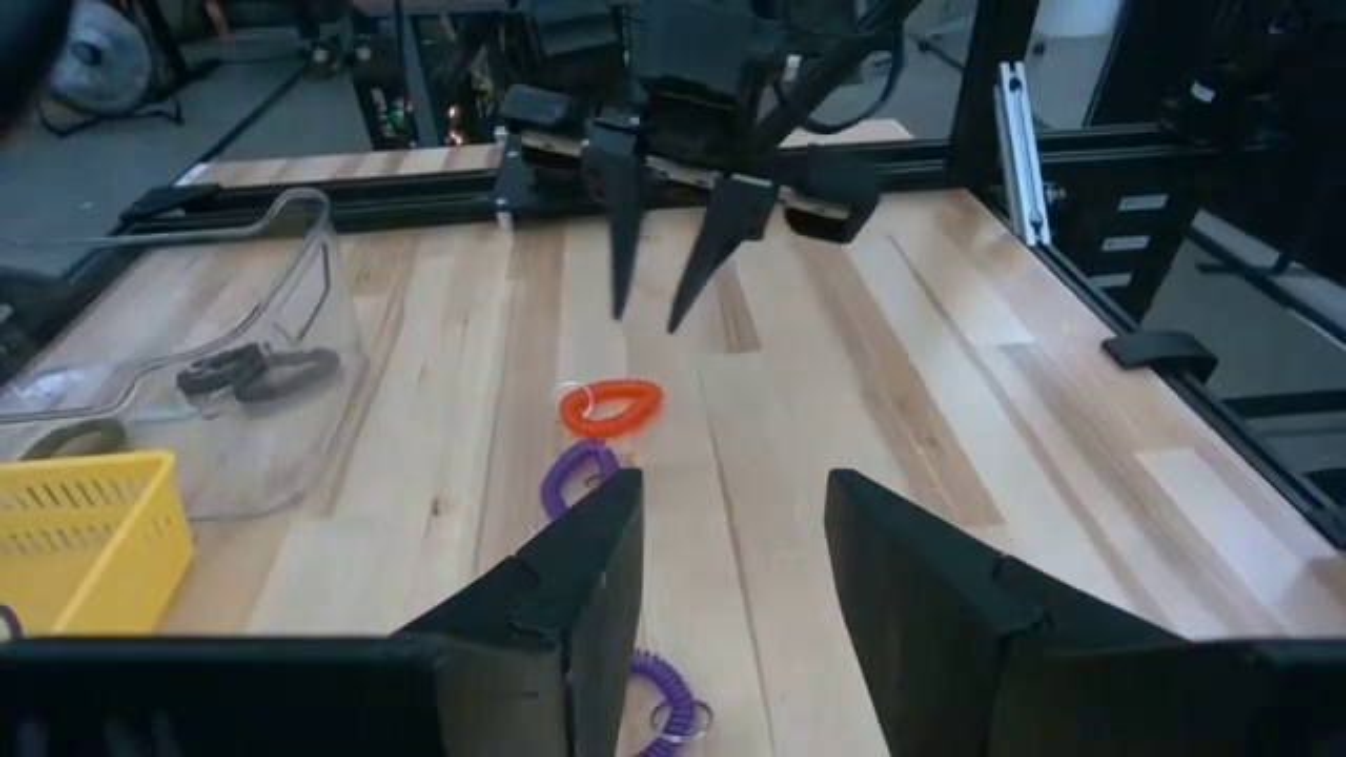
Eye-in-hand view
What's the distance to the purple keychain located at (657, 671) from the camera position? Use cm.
It's about 28 cm away.
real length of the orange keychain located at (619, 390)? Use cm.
It's about 6 cm long.
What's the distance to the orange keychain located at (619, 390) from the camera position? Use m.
Its depth is about 0.41 m.
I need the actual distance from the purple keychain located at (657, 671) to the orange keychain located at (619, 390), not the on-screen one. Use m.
~0.18 m
